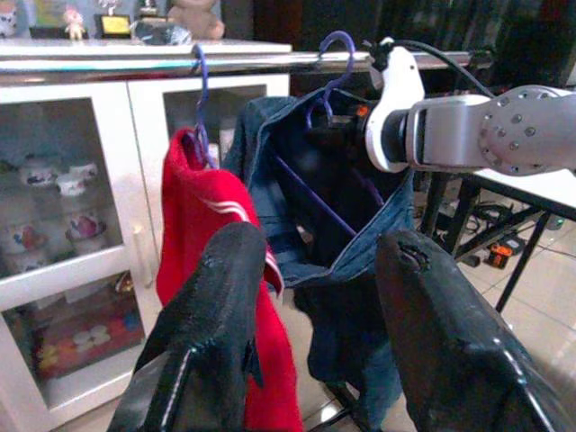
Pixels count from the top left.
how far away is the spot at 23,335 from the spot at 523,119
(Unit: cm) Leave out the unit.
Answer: 94.9
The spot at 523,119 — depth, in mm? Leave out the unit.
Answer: 231
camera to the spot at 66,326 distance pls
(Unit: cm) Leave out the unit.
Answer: 86.1
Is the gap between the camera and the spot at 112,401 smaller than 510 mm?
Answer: Nope
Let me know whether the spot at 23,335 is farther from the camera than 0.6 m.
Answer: Yep
